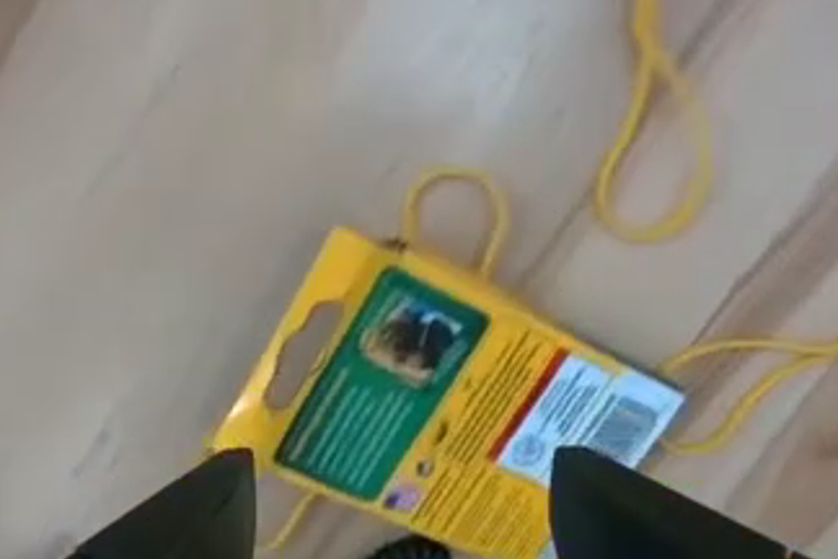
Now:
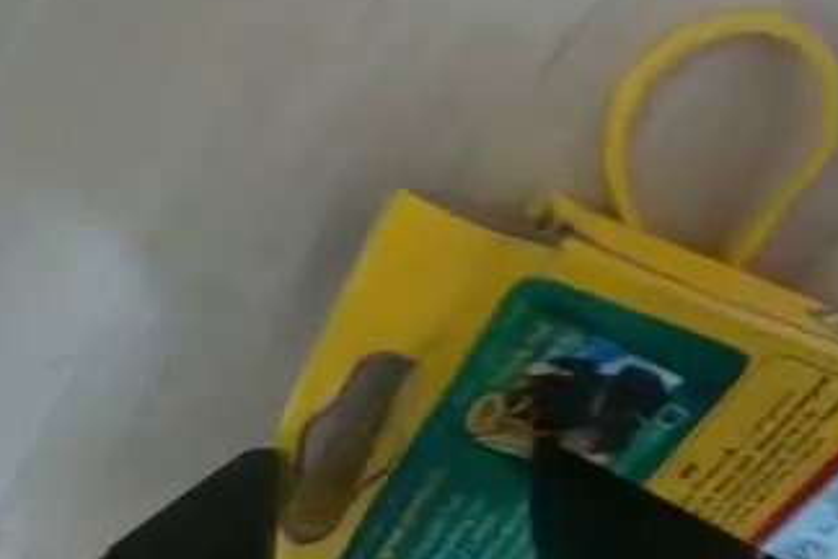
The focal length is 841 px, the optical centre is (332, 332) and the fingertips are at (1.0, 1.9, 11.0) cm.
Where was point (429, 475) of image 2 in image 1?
[340, 372]
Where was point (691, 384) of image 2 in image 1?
[465, 331]
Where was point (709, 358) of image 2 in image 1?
[472, 316]
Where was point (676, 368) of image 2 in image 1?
[457, 321]
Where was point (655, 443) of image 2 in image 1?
[451, 365]
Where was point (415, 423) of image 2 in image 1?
[336, 341]
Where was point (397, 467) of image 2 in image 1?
[326, 365]
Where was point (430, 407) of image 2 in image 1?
[344, 332]
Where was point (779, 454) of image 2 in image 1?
[511, 377]
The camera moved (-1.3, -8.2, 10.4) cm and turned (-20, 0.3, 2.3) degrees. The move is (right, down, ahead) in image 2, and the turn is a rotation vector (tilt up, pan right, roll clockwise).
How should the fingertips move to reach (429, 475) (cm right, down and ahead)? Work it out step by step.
In image 1: (340, 372)
Lens distortion: small
Corrected for the turn = (340, 372) rotated by (20, -0.3, -2.3) degrees = (331, 70)
Disparity in y = 70 - 475 = -405 px
Pixels from centre = 70 - 332 = -262 px
Depth = (focal length · move down - pixels from centre · move ahead) / disparity = (841 · (-8.2) - (-262) · 10.4) / (-405) = (-6896.2 - (-2724.8)) / (-405) = -4171.4 / (-405) = 10.3 cm
Right of the camera = (x - centre x) · depth / focal length = (429 - 332) · 10.3 / 841 = 1.2 cm
Down from the camera = (y - centre y) · depth / focal length = (475 - 332) · 10.3 / 841 = 1.8 cm
From the fingertips = (right, down, depth) - fingertips = (1.2, 1.8, 10.3) - (1.0, 1.9, 11.0) = (0.2, -0.1, -0.7) cm
Would closing now pinch that exact spot? yes
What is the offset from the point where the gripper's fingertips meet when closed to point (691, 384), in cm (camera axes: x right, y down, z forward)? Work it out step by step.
In image 1: (465, 331)
Lens distortion: small
Corrected for the turn = (465, 331) rotated by (20, -0.3, -2.3) degrees = (463, 19)
Disparity in y = 19 - 384 = -365 px
Pixels from centre = 19 - 332 = -313 px
Depth = (focal length · move down - pixels from centre · move ahead) / disparity = (841 · (-8.2) - (-313) · 10.4) / (-365) = (-6896.2 - (-3255.2)) / (-365) = -3641 / (-365) = 10.0 cm
Right of the camera = (x - centre x) · depth / focal length = (691 - 332) · 10.0 / 841 = 4.3 cm
Down from the camera = (y - centre y) · depth / focal length = (384 - 332) · 10.0 / 841 = 0.6 cm
From the fingertips = (right, down, depth) - fingertips = (4.3, 0.6, 10.0) - (1.0, 1.9, 11.0) = (3.3, -1.3, -1.0) cm
Would closing now pinch that exact spot? maybe
